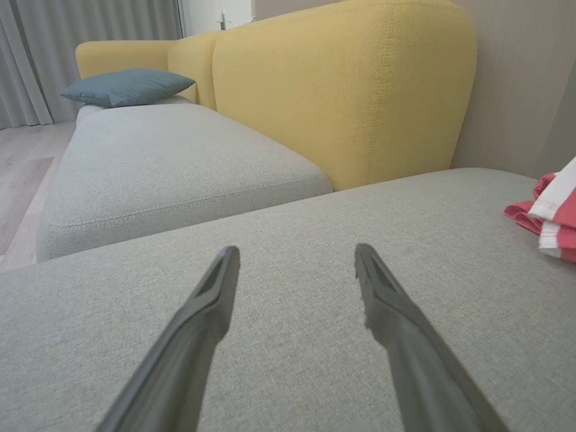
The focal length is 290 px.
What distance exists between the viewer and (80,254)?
0.326 m

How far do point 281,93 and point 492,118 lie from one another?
1.785ft

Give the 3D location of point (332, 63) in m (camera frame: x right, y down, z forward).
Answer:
(0.096, -0.327, 0.638)

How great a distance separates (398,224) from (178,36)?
3641mm

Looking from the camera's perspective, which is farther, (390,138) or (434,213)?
(390,138)

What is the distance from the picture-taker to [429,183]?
1.582ft

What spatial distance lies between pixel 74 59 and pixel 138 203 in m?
3.318

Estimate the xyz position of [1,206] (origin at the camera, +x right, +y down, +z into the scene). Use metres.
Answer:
(-1.261, -0.042, 1.268)

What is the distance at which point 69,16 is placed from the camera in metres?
2.702

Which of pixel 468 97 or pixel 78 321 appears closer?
pixel 78 321

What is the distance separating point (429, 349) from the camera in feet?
0.197

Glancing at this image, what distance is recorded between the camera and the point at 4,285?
269 millimetres

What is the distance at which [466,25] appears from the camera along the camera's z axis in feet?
1.935

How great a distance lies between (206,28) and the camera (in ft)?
7.648

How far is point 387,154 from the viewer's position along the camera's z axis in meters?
0.619

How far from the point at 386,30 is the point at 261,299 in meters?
0.543

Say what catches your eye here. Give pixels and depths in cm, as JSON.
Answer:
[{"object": "blue pillow", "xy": [127, 86], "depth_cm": 139.9}]

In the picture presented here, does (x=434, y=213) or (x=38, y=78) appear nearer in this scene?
(x=434, y=213)
